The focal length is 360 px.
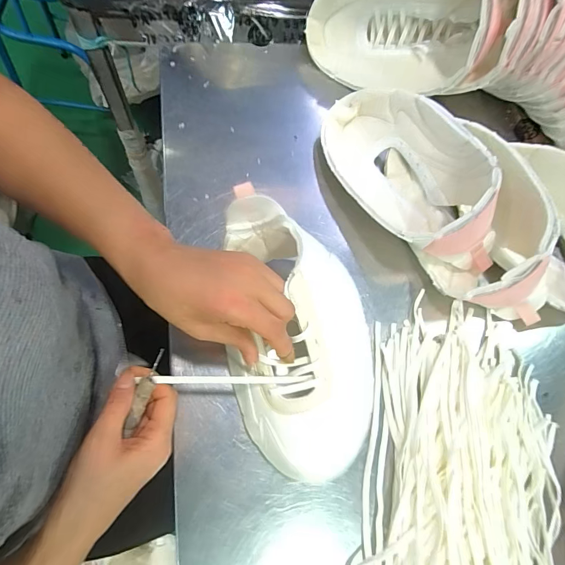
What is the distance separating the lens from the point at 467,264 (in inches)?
16.36

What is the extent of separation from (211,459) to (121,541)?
23.5 centimetres

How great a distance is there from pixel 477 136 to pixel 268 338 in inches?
12.72

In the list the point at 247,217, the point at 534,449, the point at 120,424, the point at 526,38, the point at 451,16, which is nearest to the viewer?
the point at 120,424

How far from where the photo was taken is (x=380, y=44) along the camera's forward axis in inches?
19.71

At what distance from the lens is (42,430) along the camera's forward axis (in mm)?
236

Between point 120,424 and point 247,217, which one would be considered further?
point 247,217

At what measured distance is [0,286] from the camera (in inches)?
8.01

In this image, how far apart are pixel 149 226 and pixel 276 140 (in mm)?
240

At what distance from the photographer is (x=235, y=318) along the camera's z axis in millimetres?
260

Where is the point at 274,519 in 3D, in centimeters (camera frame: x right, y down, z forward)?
(-0.8, 21.9, 33.4)

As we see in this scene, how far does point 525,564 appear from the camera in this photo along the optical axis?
0.34 m

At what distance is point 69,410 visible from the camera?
11.19 inches

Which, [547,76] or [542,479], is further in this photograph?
[547,76]

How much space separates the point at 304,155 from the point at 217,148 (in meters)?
0.11

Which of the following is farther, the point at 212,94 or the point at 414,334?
the point at 212,94

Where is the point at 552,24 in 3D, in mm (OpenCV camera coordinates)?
(314, -300, 423)

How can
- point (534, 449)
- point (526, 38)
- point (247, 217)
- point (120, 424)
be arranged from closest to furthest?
point (120, 424) → point (247, 217) → point (534, 449) → point (526, 38)

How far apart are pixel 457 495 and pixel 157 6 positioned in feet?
2.26

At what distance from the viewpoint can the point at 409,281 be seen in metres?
0.43

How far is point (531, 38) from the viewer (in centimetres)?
43.1

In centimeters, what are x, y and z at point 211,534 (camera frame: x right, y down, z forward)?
(-6.4, 22.7, 32.7)

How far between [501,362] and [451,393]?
0.244 feet
